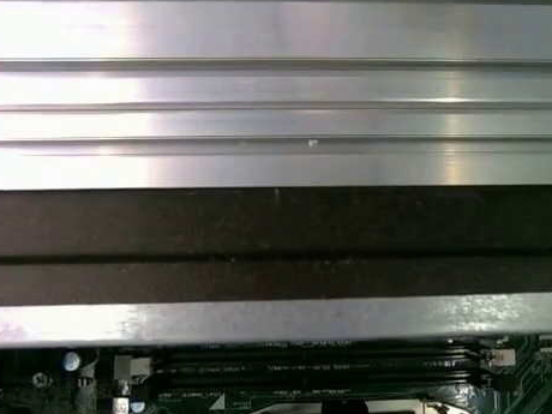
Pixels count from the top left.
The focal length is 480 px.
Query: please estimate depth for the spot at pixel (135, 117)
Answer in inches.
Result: ~9.7 inches
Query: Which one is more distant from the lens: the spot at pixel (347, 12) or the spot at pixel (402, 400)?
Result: the spot at pixel (347, 12)
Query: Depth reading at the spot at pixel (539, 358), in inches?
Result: ~7.7 inches
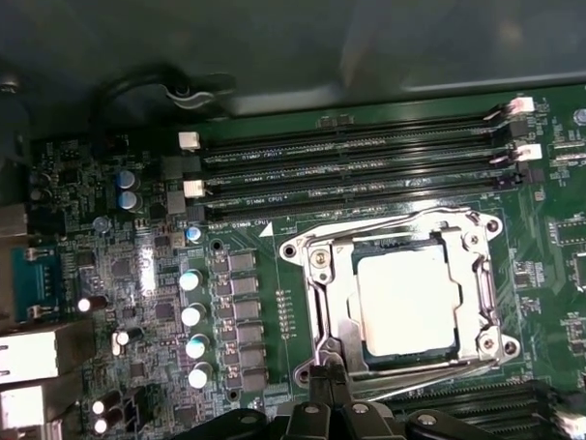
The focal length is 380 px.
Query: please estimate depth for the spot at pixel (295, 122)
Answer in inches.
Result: ~6.9 inches
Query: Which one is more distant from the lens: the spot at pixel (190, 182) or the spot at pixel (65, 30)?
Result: the spot at pixel (190, 182)
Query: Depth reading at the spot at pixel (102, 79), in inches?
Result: ~5.3 inches
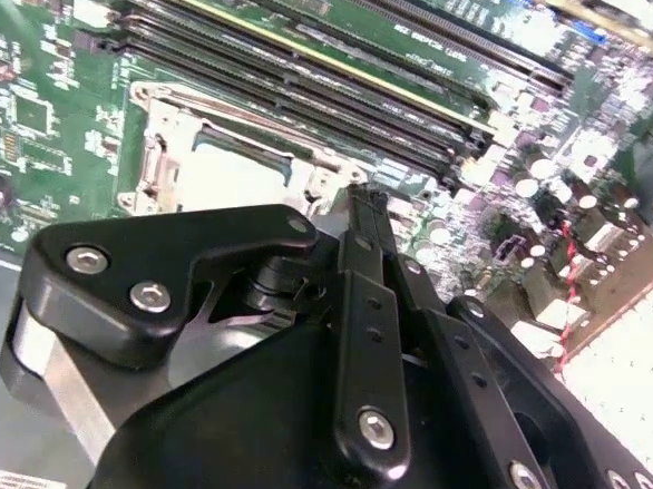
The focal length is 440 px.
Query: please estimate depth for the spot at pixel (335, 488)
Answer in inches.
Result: ~2.4 inches
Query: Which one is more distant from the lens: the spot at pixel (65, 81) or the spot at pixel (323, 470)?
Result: the spot at pixel (65, 81)
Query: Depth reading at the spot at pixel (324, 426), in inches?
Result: ~2.5 inches
